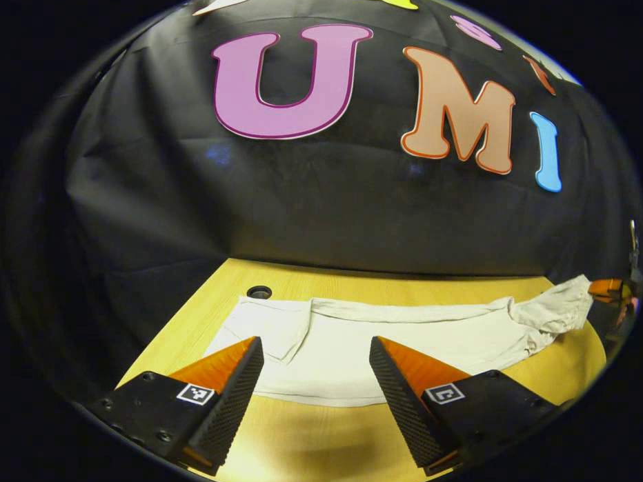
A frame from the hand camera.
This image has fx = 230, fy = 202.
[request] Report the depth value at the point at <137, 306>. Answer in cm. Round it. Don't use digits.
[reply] forty-four centimetres
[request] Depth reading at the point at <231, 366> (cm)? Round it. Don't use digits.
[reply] ten centimetres
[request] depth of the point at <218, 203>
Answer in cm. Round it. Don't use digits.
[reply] forty-four centimetres
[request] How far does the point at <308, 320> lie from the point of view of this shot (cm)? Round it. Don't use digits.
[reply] thirty-five centimetres
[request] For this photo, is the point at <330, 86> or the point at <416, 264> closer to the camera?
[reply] the point at <330, 86>
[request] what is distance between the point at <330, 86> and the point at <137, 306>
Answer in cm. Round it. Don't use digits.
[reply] seventy-five centimetres
